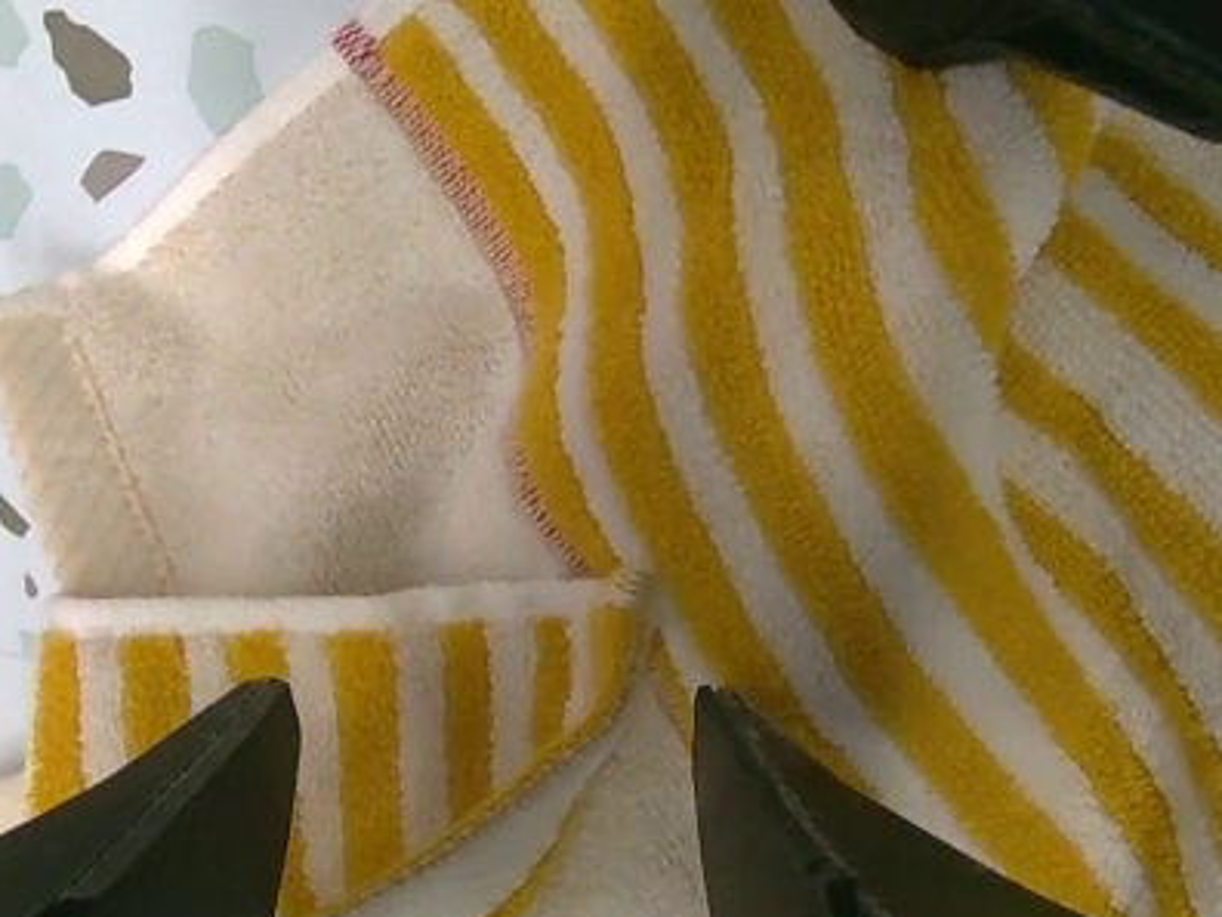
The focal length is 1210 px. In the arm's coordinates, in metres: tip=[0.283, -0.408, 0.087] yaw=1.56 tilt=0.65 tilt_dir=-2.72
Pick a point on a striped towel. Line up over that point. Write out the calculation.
Striped towel: pixel (621, 341)
Spot straight below the gripper: (554, 630)
Offset right in the image: about 0.008 m
Offset up in the image: about 0.041 m
Image right, in the arm's axes = (cos(yaw), sin(yaw)) = (cos(1.56), sin(1.56)) = (0.011, 1.000)
Image up, in the arm's axes = (-sin(yaw), cos(yaw)) = (-1.000, 0.011)
Move = offset right * image right + offset up * image up = 0.008 * (0.011, 1.000) + 0.041 * (-1.000, 0.011) = (-0.041, 0.008) m
Target = tip + move = (0.283, -0.408) + (-0.041, 0.008) = (0.242, -0.400) m
Distance to move = sqrt((-0.041)^2 + 0.008^2) = 0.042 m
Already lined up (within 0.02 m)? 0.042 >= 0.02, so no
